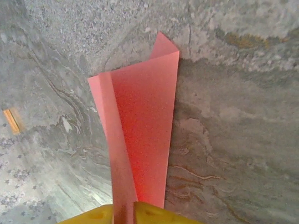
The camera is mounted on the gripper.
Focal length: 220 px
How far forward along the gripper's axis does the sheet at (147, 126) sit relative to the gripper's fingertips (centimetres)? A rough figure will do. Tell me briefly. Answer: 3 centimetres forward.
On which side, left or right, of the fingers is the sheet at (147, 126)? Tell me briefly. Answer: Looks like right.
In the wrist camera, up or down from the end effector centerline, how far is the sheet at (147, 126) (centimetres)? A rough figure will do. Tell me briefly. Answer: About 3 centimetres up.
